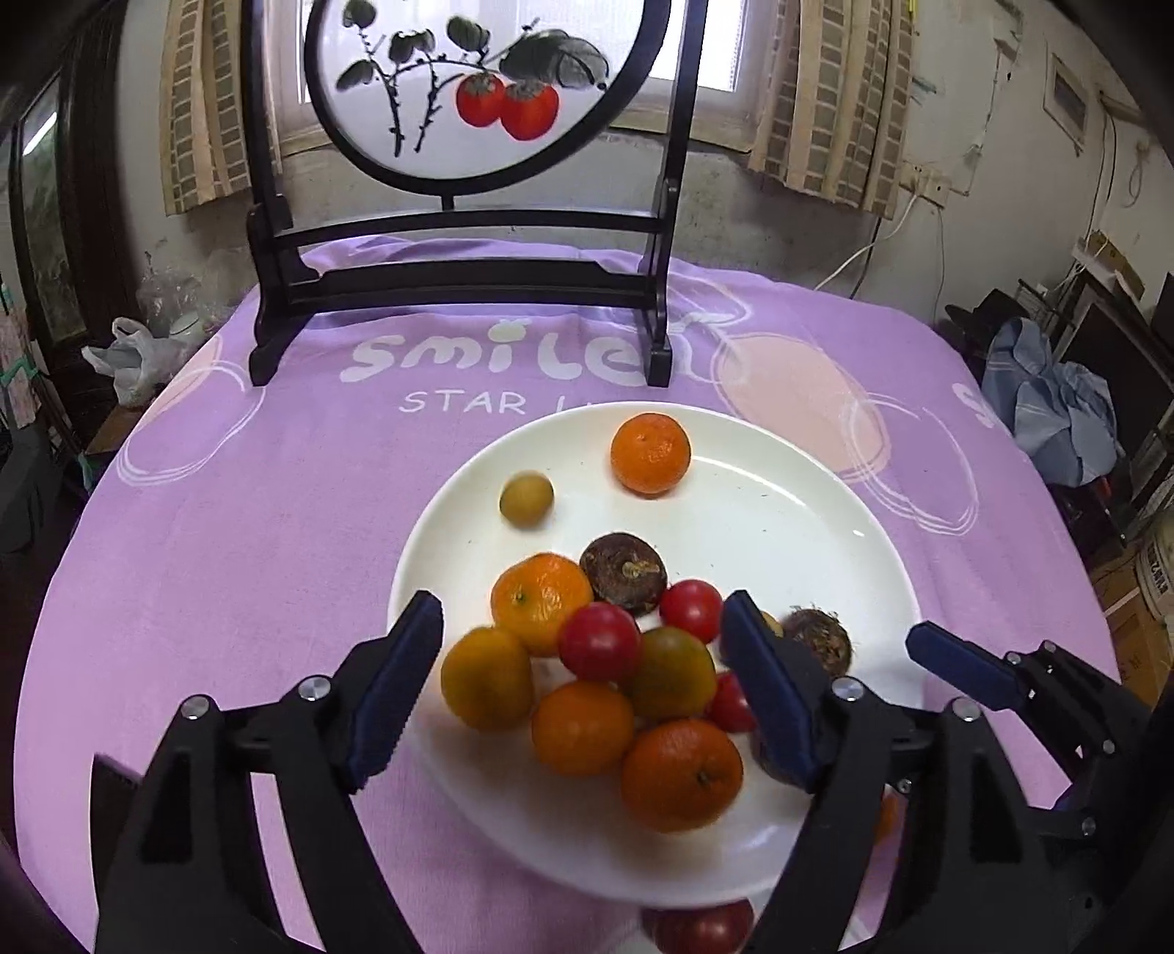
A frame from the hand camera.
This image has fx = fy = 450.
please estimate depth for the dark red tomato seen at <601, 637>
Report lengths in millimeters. about 148 millimeters
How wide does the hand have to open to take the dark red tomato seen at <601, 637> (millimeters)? about 29 millimeters
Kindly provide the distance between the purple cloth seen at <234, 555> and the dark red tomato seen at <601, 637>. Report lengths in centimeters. about 21.6 centimeters
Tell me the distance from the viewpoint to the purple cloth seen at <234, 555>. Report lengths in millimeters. about 204 millimeters
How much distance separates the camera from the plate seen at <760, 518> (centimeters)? about 24.9 centimeters
